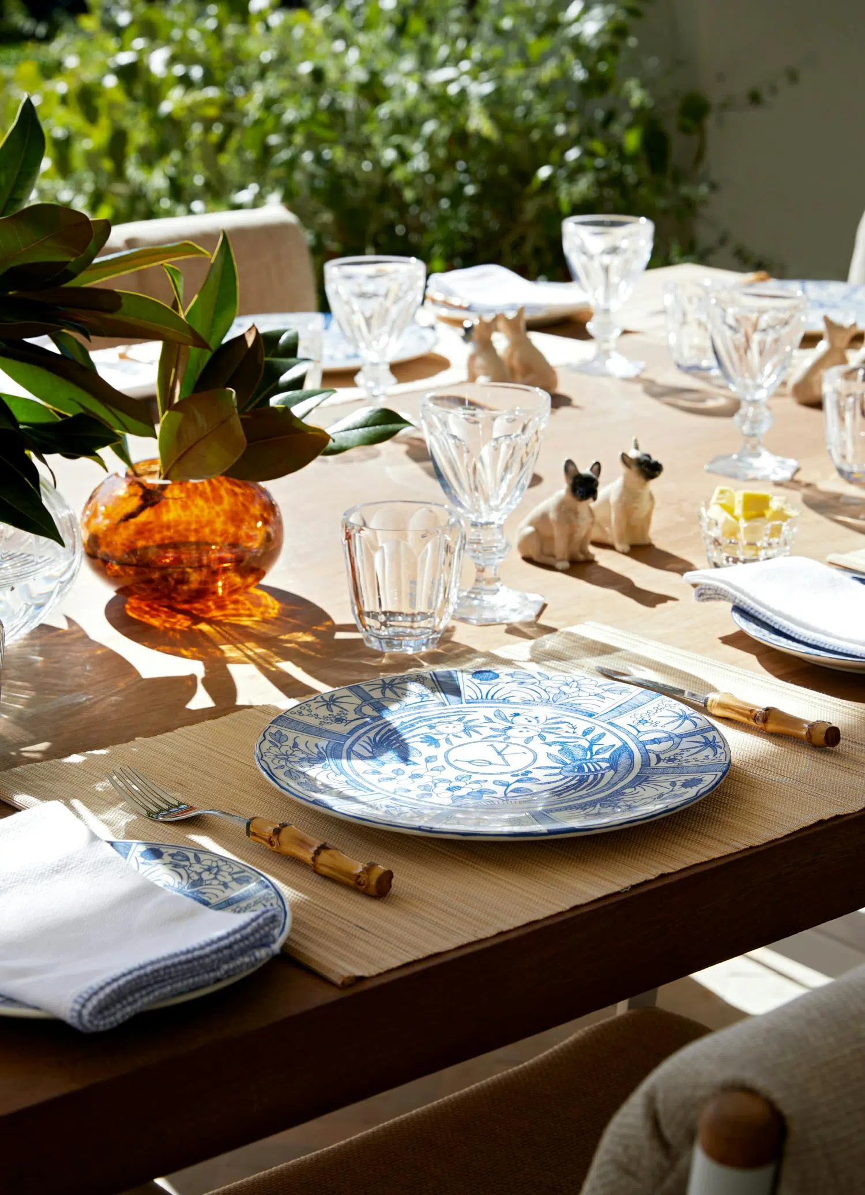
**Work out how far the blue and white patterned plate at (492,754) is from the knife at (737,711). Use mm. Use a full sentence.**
Measured point to point, the blue and white patterned plate at (492,754) and the knife at (737,711) are 157 mm apart.

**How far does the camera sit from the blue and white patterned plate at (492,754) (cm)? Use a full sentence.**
The depth of the blue and white patterned plate at (492,754) is 119.6 cm.

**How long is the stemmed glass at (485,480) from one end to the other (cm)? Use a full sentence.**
The longest side of the stemmed glass at (485,480) is approximately 16.6 cm.

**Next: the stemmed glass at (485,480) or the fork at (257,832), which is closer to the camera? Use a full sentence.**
Looking at the stemmed glass at (485,480) and the fork at (257,832), what sits nearer the lens is the fork.

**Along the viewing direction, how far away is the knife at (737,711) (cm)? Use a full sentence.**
The estimated depth of the knife at (737,711) from the camera is 124.3 cm.

